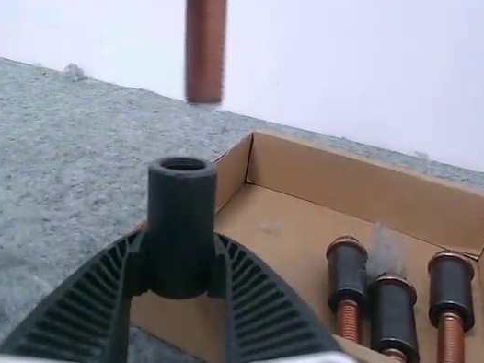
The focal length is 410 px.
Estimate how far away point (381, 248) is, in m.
0.214
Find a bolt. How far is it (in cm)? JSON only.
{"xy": [346, 252], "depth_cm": 21.1}
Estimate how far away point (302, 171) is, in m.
0.274
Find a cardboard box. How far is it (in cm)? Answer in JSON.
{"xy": [291, 194], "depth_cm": 28.4}
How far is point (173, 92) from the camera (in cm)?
48.0
